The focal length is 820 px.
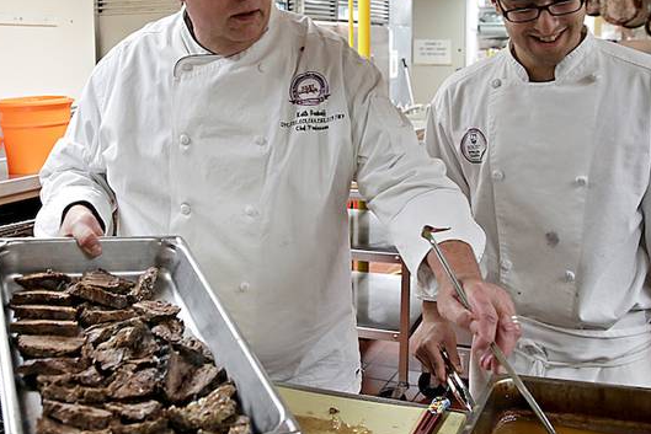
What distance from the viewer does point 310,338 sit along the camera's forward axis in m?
1.95

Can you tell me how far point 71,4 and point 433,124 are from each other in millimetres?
4401

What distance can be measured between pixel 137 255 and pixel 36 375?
1.51 ft

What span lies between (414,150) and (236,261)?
1.59 ft

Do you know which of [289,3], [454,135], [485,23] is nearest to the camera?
[454,135]

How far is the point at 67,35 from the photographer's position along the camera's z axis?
5914mm

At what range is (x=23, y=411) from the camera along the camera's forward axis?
3.86ft

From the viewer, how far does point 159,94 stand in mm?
1987

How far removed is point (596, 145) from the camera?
2.04m

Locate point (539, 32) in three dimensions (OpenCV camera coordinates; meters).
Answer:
(0.53, -0.46, 2.00)

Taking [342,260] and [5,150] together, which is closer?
[342,260]

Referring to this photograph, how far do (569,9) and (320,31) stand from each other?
2.00 ft

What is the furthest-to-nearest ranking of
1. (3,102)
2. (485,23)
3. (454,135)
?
(485,23)
(3,102)
(454,135)

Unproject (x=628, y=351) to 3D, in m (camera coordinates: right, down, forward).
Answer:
(0.77, 0.34, 2.06)

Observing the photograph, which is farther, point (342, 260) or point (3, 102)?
point (3, 102)

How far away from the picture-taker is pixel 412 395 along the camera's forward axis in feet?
13.8

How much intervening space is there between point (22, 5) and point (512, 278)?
4.52 meters

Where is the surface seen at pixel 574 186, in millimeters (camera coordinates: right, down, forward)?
(630, -78, 2057)

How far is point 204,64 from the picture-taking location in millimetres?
1937

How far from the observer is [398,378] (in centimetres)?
440

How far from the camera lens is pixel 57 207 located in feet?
6.25

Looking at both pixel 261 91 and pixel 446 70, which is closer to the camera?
pixel 261 91

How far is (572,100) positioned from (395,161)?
22.3 inches
